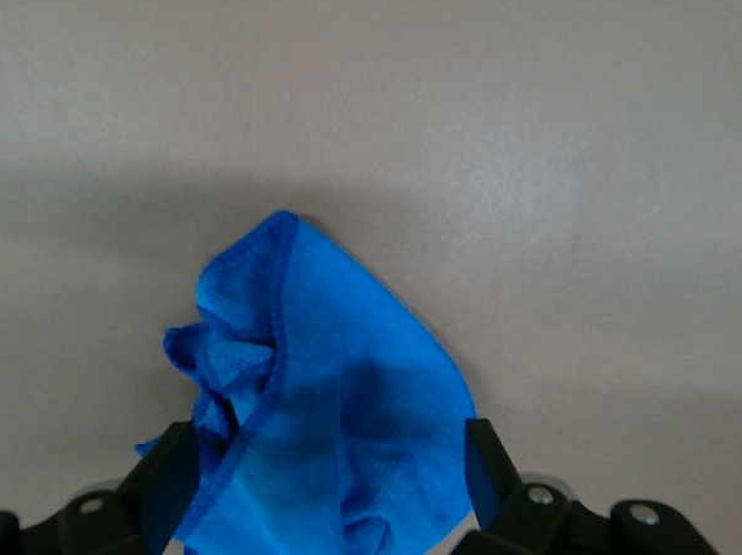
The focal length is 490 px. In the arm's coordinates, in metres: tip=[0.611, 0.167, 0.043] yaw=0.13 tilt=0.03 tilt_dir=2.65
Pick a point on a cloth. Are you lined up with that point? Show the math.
Cloth: pixel (333, 407)
Going straight down, the gripper lands at: (332, 424)
Error right in the picture ~ 0.000 m
Error up in the picture ~ 0.005 m
Picture right, in the arm's axes = (cos(yaw), sin(yaw)) = (cos(0.13), sin(0.13)) = (0.992, 0.130)
Picture up, in the arm's axes = (-sin(yaw), cos(yaw)) = (-0.130, 0.992)
Move = error right * picture right + error up * picture up = 0.000 * (0.992, 0.130) + 0.005 * (-0.130, 0.992) = (-0.001, 0.005) m
Goal = tip + move = (0.611, 0.167) + (-0.001, 0.005) = (0.610, 0.172) m
Length of the move = sqrt((-0.001)**2 + 0.005**2) = 0.005 m
Lined up (within 0.02 m)? 0.005 < 0.02, so yes
